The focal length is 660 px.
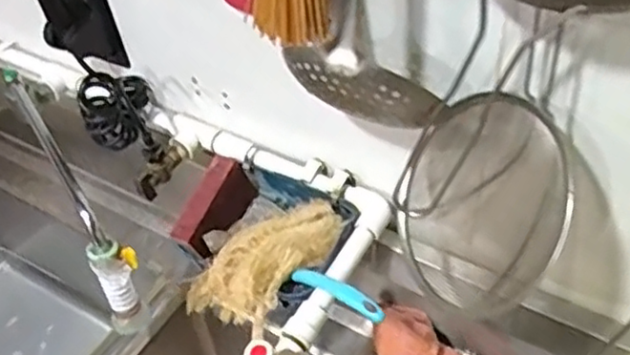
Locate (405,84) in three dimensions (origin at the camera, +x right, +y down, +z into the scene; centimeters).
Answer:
(8.0, -8.3, 59.0)

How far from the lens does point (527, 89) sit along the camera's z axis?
0.504 m

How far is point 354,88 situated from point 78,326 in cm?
78.0

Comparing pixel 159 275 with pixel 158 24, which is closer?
pixel 158 24

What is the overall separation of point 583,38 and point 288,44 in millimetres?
215

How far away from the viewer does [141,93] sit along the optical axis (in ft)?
2.700

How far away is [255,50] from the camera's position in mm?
693

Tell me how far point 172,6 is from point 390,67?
0.262 metres

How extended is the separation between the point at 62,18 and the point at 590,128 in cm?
57.4

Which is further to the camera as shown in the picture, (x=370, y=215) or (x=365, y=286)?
(x=365, y=286)

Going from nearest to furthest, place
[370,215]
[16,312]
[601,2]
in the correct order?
[601,2] < [370,215] < [16,312]

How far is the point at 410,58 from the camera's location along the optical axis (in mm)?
564

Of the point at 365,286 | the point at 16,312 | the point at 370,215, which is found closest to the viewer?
the point at 370,215

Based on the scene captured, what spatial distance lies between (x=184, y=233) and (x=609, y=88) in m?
0.437

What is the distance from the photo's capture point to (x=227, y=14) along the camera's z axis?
0.661 m

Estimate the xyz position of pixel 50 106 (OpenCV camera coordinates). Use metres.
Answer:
(-0.348, -0.093, 0.873)

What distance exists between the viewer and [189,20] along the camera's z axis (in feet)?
2.308

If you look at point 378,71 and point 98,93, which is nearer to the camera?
point 378,71

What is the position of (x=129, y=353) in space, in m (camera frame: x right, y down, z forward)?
(-0.219, 0.208, 0.786)

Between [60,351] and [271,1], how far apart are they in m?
0.792

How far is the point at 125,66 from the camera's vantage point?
0.812 m

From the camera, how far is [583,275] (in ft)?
2.052

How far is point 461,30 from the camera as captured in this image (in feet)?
1.696
